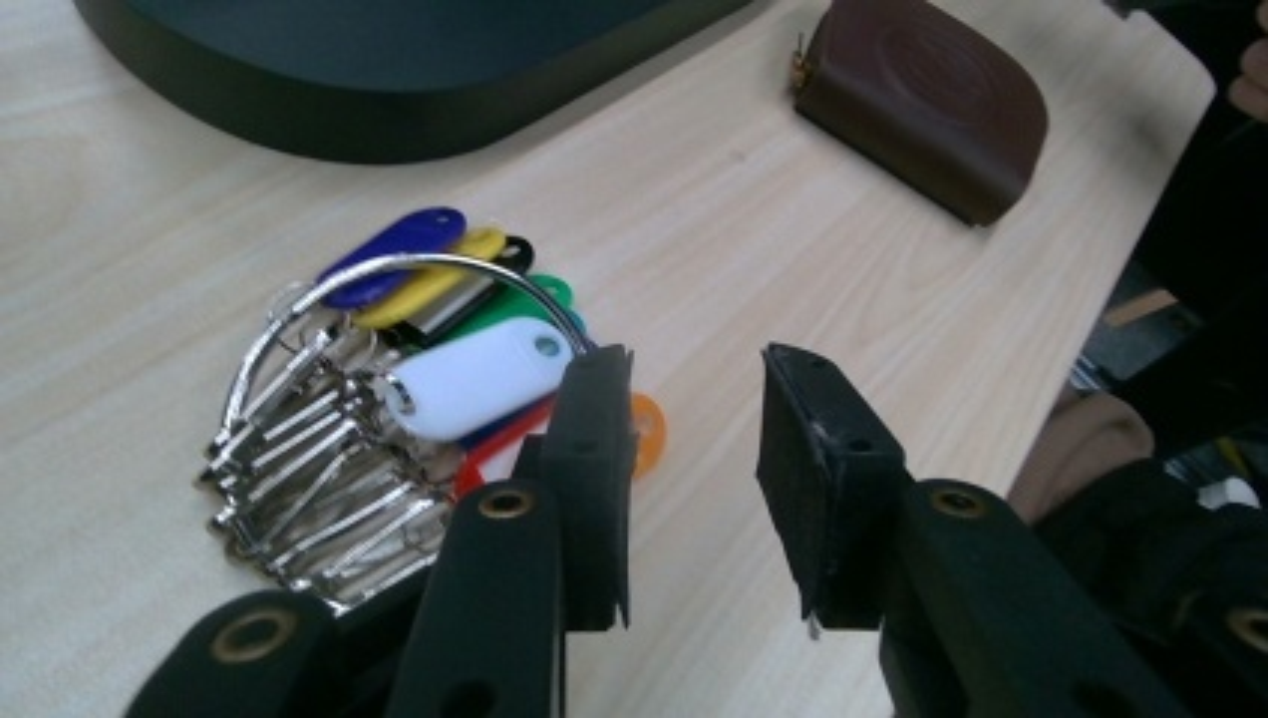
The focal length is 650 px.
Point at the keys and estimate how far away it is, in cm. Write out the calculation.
Location: (450, 372)
Edges: (254, 566), (501, 235)
Apparent size = √((501 − 254)² + (566 − 235)²) = 413 px
True size ≈ 9.9 cm
Depth = focal length × true size / apparent size = 650 × 9.9 / 413 = 15.6 cm
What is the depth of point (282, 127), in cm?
17.2
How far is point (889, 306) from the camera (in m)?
0.239
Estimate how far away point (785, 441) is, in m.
0.092
